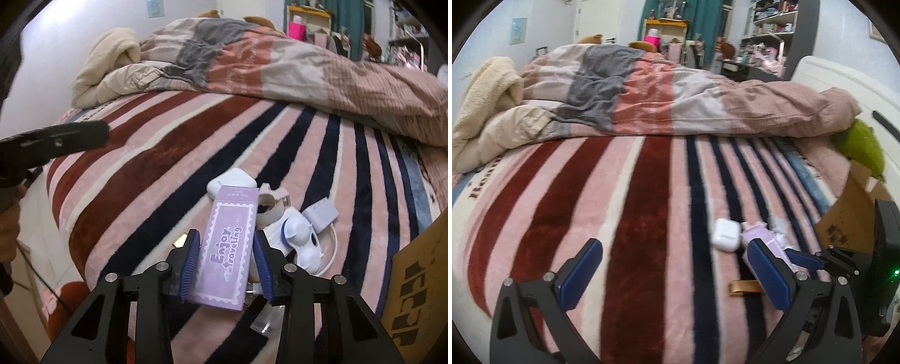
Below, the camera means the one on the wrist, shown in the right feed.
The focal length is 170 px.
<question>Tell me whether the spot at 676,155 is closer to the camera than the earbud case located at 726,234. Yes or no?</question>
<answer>No.</answer>
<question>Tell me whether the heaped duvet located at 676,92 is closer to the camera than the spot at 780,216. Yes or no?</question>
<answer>No.</answer>
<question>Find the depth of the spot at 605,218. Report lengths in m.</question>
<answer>0.237 m.</answer>
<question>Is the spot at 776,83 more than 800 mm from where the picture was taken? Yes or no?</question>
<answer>No.</answer>
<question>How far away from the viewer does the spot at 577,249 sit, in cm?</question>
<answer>19.3 cm.</answer>
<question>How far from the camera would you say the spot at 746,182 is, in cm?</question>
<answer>35.4 cm.</answer>
